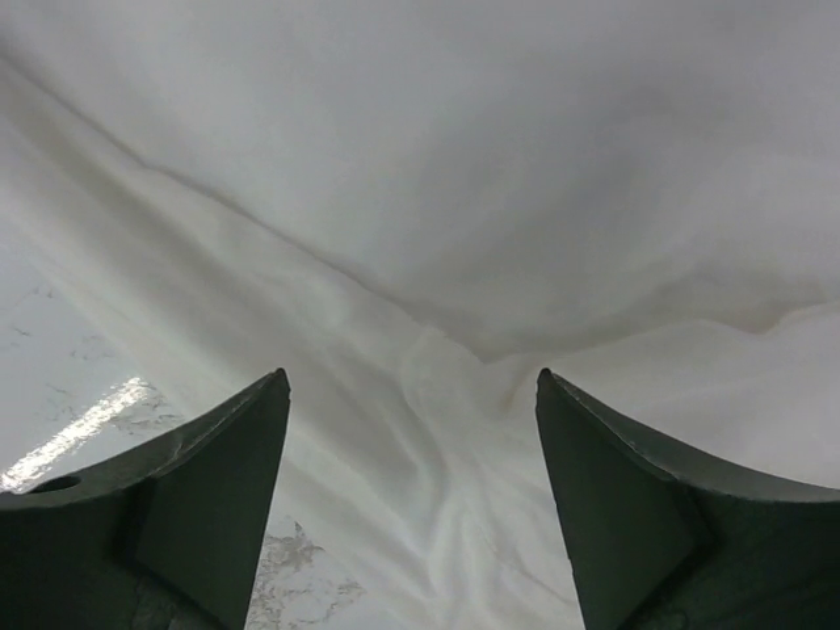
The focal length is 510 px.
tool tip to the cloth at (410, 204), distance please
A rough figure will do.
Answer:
60 mm away.
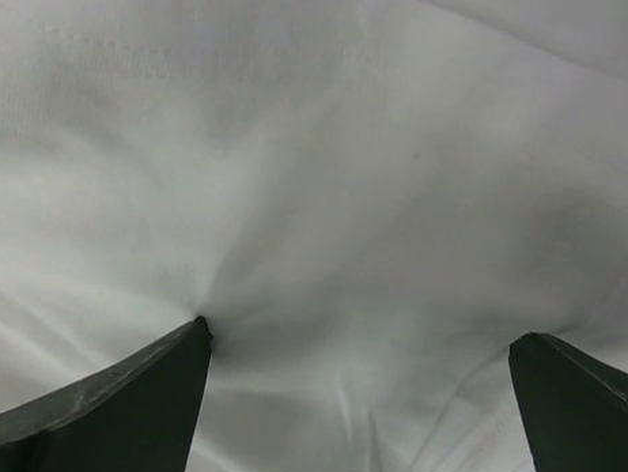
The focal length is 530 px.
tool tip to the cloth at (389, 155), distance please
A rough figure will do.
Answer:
52 mm away.
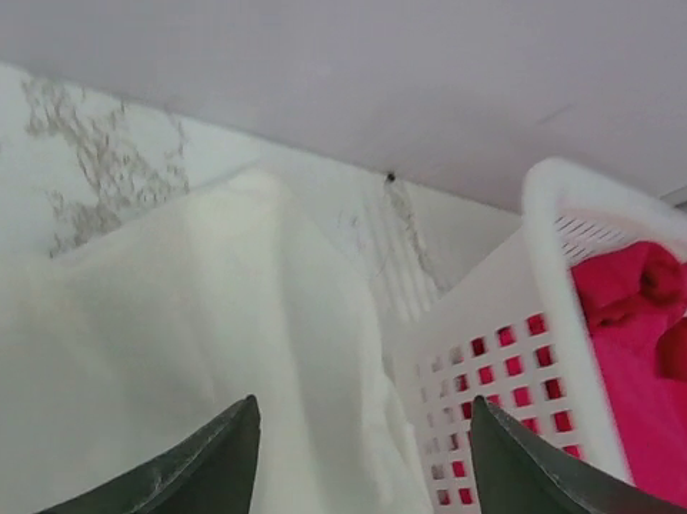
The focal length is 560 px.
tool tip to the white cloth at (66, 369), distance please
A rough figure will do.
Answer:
87 mm away.
